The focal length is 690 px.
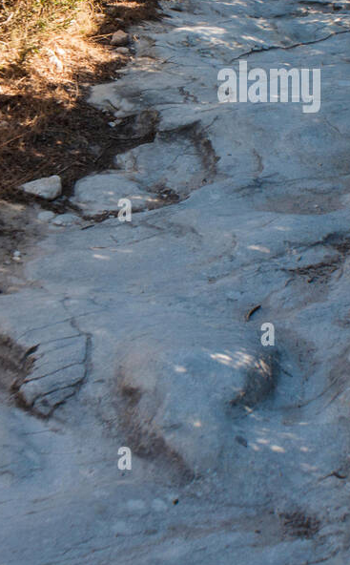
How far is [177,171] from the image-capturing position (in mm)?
9423

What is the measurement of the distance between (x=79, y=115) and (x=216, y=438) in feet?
22.3

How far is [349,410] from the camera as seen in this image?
17.9 feet

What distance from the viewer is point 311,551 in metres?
4.65

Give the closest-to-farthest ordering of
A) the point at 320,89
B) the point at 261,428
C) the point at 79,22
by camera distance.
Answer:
the point at 261,428, the point at 320,89, the point at 79,22

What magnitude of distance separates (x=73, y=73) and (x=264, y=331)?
7.26 m

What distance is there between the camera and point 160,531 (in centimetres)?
497

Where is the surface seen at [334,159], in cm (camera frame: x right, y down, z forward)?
(203, -154, 861)

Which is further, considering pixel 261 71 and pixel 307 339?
pixel 261 71

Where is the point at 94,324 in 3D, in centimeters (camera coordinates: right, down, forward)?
(-71, 34, 672)

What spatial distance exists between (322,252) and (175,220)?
75.0 inches

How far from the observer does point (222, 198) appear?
27.7ft

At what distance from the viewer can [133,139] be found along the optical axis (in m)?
10.3

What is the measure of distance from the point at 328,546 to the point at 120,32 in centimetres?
1093

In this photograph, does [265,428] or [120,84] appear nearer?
[265,428]

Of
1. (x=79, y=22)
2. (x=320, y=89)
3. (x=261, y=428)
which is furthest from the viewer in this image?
(x=79, y=22)

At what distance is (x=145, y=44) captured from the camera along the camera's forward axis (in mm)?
12880

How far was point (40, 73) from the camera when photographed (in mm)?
11335

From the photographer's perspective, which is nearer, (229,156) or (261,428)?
(261,428)

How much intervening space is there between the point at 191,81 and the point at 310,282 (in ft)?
18.5

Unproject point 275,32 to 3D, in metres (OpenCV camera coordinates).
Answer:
(1.93, -4.89, 12.96)

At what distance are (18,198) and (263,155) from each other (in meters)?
3.16

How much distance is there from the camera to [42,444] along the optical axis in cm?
585
